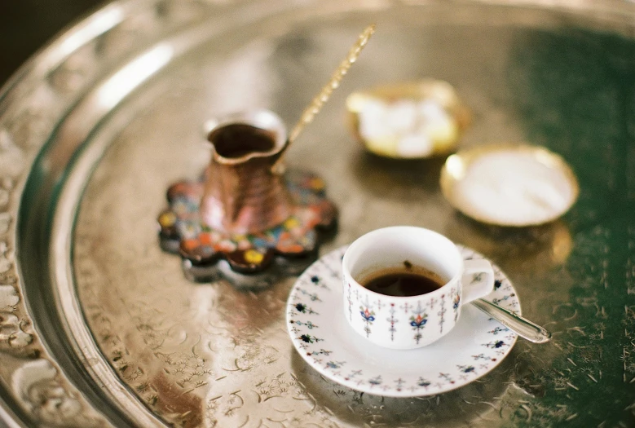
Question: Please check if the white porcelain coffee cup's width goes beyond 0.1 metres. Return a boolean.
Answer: false

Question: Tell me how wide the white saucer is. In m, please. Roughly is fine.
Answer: 0.12 metres

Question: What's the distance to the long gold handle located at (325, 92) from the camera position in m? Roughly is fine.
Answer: 0.64 metres

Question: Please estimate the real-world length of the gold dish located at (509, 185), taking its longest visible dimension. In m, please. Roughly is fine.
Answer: 0.09 metres

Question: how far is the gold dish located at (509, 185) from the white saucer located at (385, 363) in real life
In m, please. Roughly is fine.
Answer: 0.18 metres

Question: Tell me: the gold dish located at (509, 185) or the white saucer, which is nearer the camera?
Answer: the white saucer

